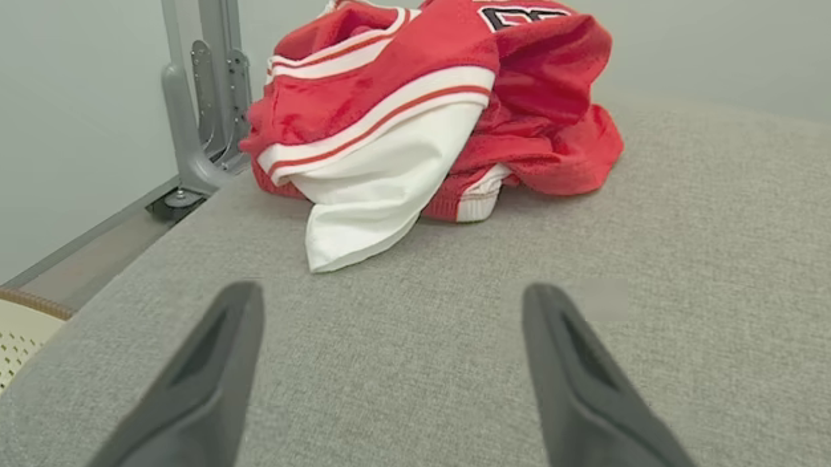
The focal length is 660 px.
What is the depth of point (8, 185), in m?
0.689
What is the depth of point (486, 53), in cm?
30.3
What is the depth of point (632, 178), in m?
0.369
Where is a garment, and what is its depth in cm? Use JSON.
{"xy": [422, 108], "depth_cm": 29.8}
